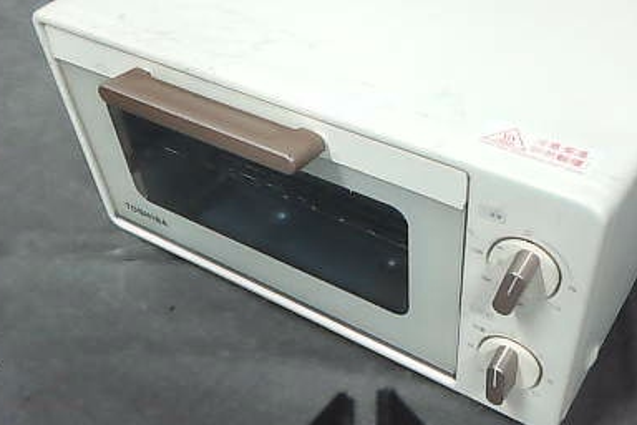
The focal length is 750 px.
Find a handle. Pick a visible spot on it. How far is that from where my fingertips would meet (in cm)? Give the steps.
Where the fingertips would meet: at (367, 416), depth: about 12.3 cm
Handle: at (284, 148), depth: about 37.5 cm
Ahead = object depth - fingertip depth = 37.5 - 12.3 = 25.2 cm
Right of the fingertips: about -4.0 cm
Down from the fingertips: about -7.4 cm
Straight-line distance = sqrt(ahead^2 + right^2 + down^2) = sqrt(25.2^2 + (-4.0)^2 + (-7.4)^2) = 26.6 cm
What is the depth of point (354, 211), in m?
0.421
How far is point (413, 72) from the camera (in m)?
0.396
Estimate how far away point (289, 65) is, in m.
0.405
